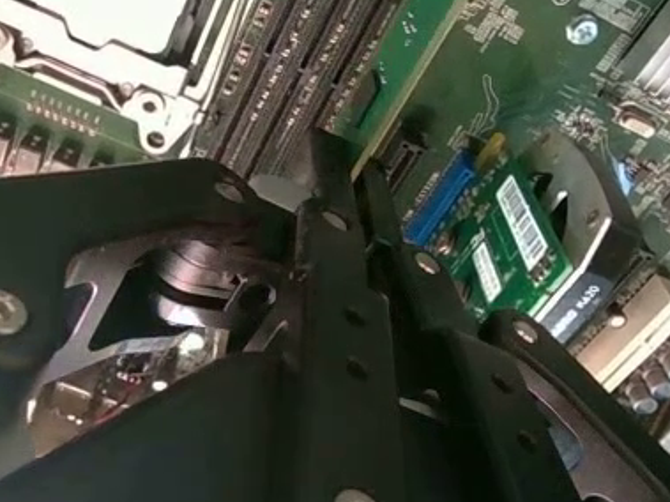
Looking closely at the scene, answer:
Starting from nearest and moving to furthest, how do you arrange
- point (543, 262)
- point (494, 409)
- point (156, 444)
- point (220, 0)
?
1. point (156, 444)
2. point (494, 409)
3. point (543, 262)
4. point (220, 0)

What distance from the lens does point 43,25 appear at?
0.180 metres

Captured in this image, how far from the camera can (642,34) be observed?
0.630 feet

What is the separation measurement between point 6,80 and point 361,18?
10.4 centimetres

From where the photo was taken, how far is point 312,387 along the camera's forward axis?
8.0cm

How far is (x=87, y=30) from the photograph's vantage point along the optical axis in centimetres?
18.1

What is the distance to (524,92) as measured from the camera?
20.1 cm

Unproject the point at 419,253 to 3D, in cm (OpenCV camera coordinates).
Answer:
(1.6, 0.0, 13.6)

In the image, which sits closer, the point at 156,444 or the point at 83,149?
the point at 156,444

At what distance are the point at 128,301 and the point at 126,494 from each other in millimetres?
45

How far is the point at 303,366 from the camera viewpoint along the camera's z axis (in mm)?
84

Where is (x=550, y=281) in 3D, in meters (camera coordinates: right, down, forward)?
(0.046, 0.006, 0.152)

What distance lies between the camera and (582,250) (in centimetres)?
15.1

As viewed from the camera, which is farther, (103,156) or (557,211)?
(103,156)

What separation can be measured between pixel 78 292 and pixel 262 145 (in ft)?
0.397

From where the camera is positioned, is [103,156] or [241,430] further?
[103,156]

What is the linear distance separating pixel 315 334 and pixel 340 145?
8.4 cm

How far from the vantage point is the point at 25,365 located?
0.070m

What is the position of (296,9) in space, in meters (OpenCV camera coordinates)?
(-0.010, -0.065, 0.184)

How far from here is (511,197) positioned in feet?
0.589

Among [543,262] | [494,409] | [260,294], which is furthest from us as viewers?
[543,262]

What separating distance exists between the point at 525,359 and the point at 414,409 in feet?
0.095

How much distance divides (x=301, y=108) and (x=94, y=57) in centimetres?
5.9
